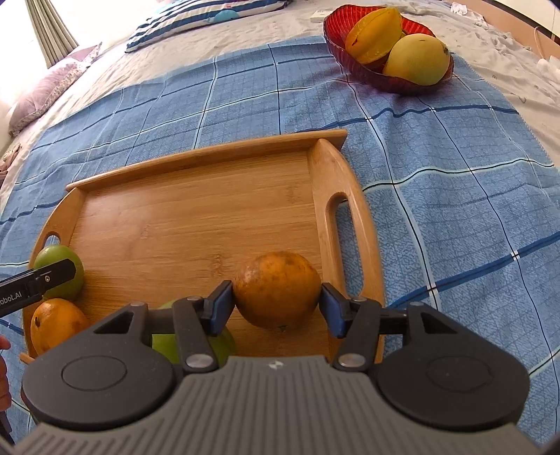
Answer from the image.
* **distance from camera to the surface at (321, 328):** 0.167 m
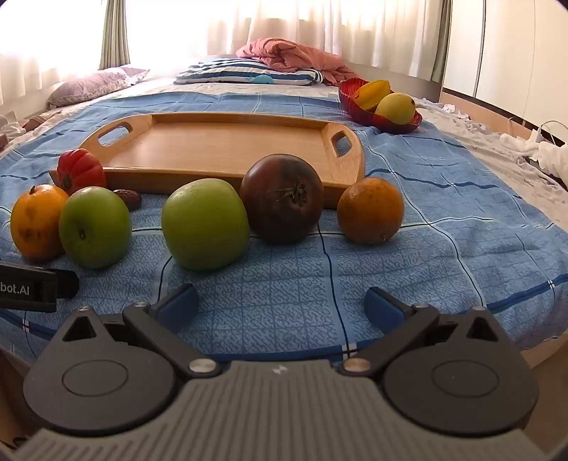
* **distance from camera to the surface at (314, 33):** 1.388 m
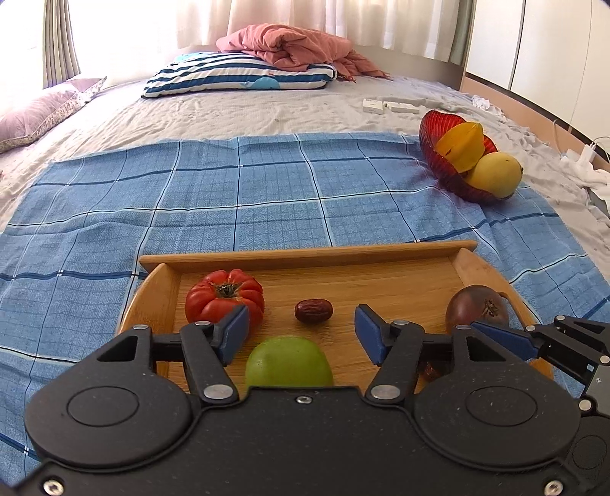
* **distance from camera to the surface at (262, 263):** 0.269 m
